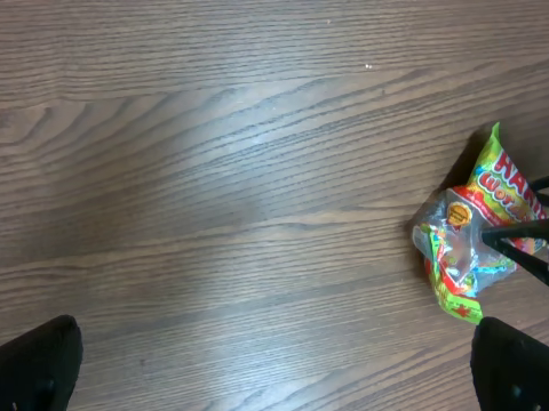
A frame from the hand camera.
[request] The packet located at 494,201, left of the hand or right of it?
A. left
B. right
[reply] B. right
[request] Guess how far the packet located at 494,201 is from the lens.
A. 199 mm
B. 119 mm
C. 332 mm
D. 555 mm
[reply] C. 332 mm
